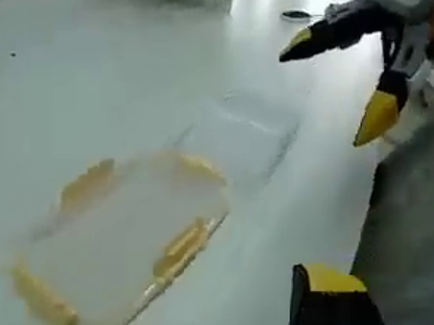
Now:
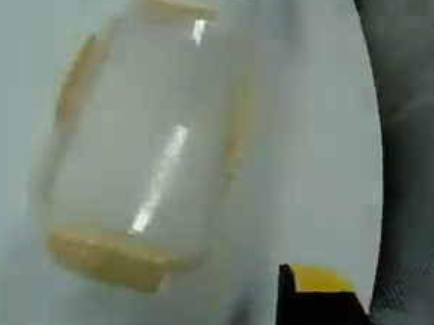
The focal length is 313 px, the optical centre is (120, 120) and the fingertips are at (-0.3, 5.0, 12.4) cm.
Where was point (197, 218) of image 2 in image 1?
[120, 303]
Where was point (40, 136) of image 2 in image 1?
[48, 207]
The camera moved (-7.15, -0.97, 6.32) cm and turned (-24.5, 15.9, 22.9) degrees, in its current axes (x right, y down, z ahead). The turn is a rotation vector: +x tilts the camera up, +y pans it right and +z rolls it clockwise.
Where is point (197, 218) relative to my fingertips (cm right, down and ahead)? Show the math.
In image 1: (120, 303)
Lens distortion: noticeable, but triangulation still works here
With the camera's turn undone = (120, 303) rotated by (24.5, -15.9, -22.9) degrees = (77, 159)
Disparity in x = 77 − 197 = -120 px
Pixels from centre = 77 − 120 = -43 px
Depth = (focal length × move right − pixels from centre × move ahead) ÷ disparity = (313 × (-7.15) − (-43) × 6.32) ÷ (-120) = (-2237.95 − (-271.76)) ÷ (-120) = -1966.19 ÷ (-120) = 16.4 cm
Right of the camera ≈ 4.3 cm
Down from the camera ≈ 5.4 cm
Offset = (right, down, depth) − fingertips = (4.3, 5.4, 16.4) − (-0.3, 5.0, 12.4) = (4.6, 0.4, 4.0) cm
Would the fingertips close on that exact spot? no
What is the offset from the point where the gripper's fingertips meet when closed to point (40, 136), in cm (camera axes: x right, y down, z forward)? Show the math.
In image 1: (48, 207)
Lens distortion: small
With the camera's turn undone = (48, 207) rotated by (24.5, -15.9, -22.9) degrees = (-29, 115)
Disparity in x = -29 − 40 = -69 px
Pixels from centre = -29 − 120 = -149 px
Depth = (focal length × move right − pixels from centre × move ahead) ÷ disparity = (313 × (-7.15) − (-149) × 6.32) ÷ (-69) = (-2237.95 − (-941.68)) ÷ (-69) = -1296.27 ÷ (-69) = 18.8 cm
Right of the camera ≈ -5.0 cm
Down from the camera ≈ 0.9 cm
Offset = (right, down, depth) − fingertips = (-5.0, 0.9, 18.8) − (-0.3, 5.0, 12.4) = (-4.7, -4.1, 6.4) cm
Would the fingertips close on that exact spot? no
